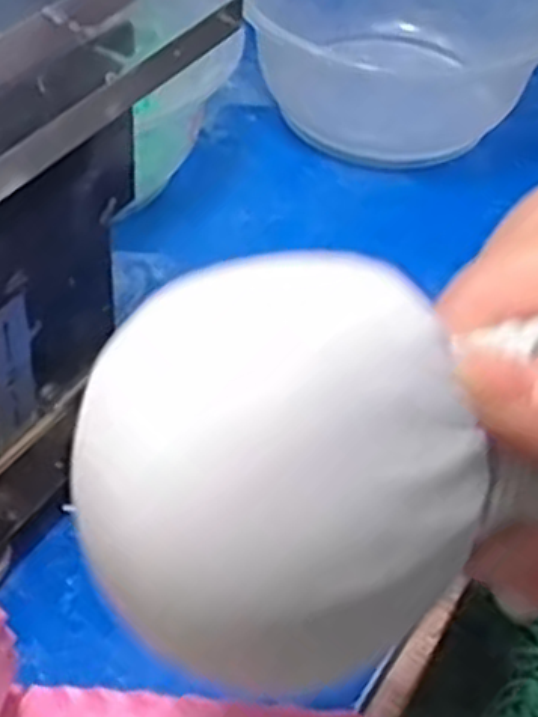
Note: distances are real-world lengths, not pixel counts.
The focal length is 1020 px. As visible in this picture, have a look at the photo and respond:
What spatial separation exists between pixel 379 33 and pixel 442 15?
2.9cm

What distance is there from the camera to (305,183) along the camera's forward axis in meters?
0.396

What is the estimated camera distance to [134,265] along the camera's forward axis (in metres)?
0.357

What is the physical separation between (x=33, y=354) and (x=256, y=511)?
0.159m

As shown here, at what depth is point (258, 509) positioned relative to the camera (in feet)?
0.415

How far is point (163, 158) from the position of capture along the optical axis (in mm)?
363

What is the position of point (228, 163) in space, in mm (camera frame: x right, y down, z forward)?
(-16, -78, 402)

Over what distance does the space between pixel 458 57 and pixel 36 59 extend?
0.302 meters

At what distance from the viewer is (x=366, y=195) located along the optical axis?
394mm

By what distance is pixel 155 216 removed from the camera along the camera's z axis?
375mm

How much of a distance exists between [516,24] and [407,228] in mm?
106

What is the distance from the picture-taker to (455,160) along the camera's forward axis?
40.5 centimetres

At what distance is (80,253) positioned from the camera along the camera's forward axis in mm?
268

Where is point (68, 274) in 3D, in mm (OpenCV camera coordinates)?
(-53, -22, 269)

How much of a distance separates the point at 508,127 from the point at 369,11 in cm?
8.2

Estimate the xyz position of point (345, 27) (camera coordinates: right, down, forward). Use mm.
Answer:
(35, -149, 448)

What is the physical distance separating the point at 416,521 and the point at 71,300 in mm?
165

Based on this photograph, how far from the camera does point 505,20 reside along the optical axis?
423 mm
